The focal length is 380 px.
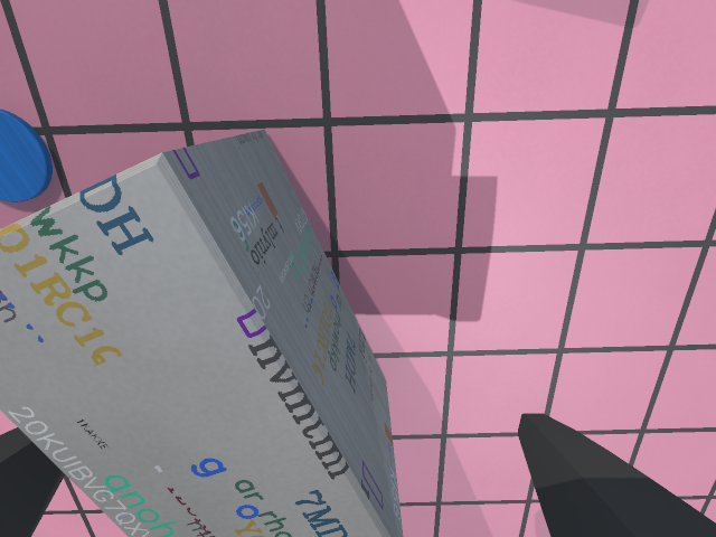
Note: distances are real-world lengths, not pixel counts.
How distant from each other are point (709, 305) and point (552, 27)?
80mm

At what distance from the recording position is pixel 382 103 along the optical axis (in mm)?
79

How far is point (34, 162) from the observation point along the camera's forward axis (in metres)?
0.08

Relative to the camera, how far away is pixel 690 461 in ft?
0.39

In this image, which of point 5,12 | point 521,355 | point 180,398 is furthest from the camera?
point 521,355

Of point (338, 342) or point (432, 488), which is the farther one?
point (432, 488)

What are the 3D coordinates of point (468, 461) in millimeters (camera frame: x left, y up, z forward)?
(-34, -60, 118)

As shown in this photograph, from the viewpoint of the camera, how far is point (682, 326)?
0.10 meters

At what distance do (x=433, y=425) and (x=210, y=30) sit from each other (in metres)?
0.11

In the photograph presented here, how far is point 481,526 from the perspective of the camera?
130mm

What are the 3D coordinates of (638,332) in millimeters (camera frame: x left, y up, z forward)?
(-74, -17, 100)

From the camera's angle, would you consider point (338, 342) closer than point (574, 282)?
Yes

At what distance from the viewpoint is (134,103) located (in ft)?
0.26

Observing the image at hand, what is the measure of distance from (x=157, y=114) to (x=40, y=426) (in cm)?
6.0

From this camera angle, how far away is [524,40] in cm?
7.4

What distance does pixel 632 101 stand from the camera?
0.08 metres

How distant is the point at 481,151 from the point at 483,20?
0.02 meters
